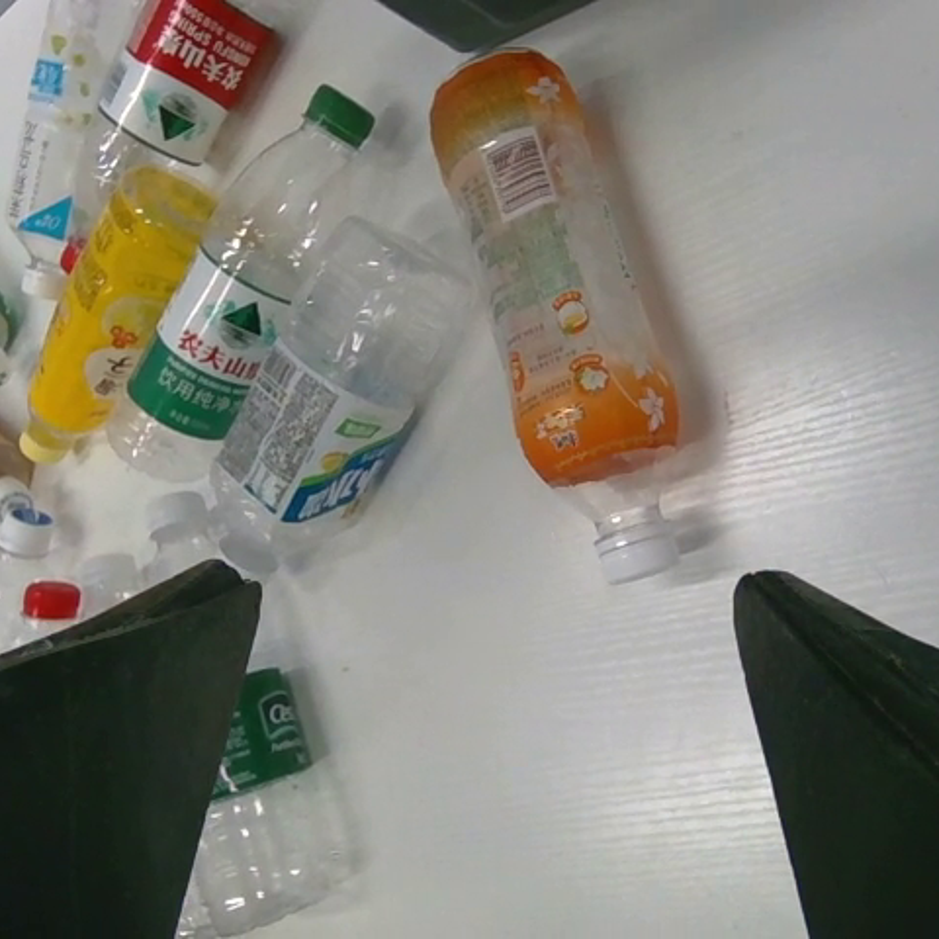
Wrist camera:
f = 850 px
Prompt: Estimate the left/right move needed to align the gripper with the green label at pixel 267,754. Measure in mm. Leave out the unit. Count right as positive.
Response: -119

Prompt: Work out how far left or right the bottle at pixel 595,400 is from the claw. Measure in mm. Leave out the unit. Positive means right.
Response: 35

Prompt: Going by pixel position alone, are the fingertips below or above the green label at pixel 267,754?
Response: above

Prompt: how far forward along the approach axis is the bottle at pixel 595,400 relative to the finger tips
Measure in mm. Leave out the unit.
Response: 135

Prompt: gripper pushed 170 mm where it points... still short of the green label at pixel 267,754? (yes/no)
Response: no

